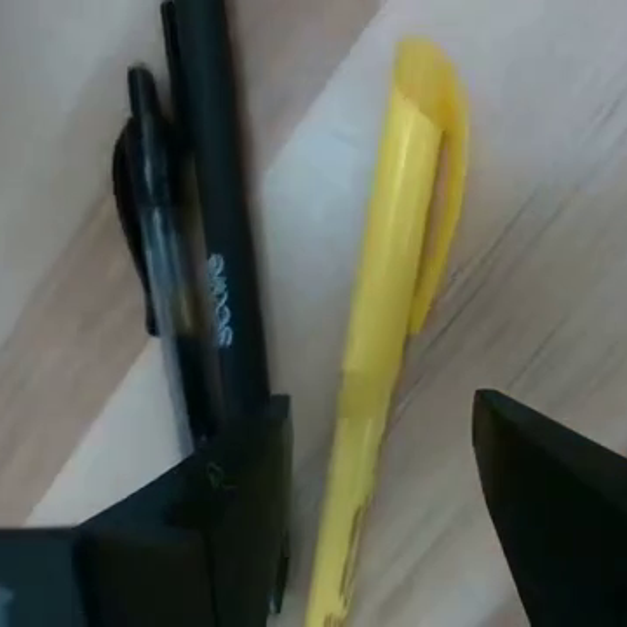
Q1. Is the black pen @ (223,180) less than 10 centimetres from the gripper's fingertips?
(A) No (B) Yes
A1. (B)

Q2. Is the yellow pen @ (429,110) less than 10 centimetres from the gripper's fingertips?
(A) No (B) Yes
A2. (B)

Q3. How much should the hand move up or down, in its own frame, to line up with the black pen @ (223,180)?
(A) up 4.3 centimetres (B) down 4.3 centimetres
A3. (A)

